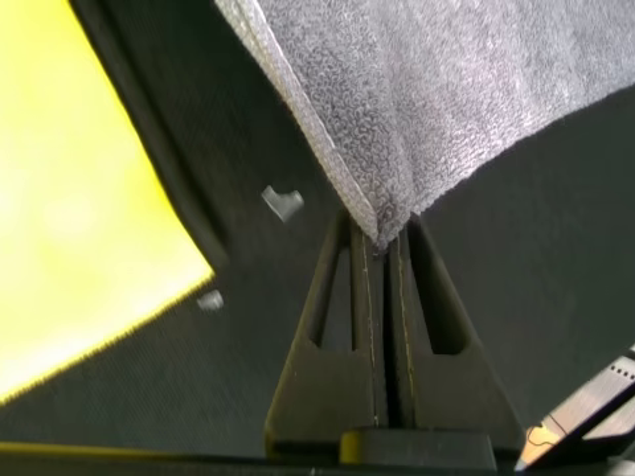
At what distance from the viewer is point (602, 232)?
25.6 cm

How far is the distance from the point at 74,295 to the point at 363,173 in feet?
0.322

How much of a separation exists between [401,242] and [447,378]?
38 mm

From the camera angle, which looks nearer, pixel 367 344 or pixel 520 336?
pixel 367 344

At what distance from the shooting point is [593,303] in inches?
10.43

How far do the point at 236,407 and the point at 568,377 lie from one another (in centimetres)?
21.7

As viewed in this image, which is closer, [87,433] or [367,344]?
[367,344]

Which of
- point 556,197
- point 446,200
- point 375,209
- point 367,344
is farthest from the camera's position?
point 556,197

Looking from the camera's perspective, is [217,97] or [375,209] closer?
[375,209]

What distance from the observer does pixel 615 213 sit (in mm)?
258

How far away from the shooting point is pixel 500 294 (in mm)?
229

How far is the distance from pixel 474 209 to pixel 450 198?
0.055ft

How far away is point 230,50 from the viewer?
0.152 m

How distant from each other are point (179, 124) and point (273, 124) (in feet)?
0.112

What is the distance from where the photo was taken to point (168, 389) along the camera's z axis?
0.165 meters

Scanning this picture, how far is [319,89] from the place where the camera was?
13.2cm

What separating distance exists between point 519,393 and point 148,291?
221 millimetres

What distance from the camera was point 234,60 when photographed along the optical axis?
0.153 meters

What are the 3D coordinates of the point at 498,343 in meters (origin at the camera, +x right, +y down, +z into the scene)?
(0.101, 0.059, 0.236)

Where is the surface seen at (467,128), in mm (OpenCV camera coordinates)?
(58, -42, 162)

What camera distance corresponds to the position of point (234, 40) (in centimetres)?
15.2

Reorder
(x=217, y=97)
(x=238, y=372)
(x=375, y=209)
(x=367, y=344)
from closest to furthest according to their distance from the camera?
(x=367, y=344) → (x=375, y=209) → (x=217, y=97) → (x=238, y=372)

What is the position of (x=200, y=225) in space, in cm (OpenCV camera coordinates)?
(-4.2, -0.5, 15.4)
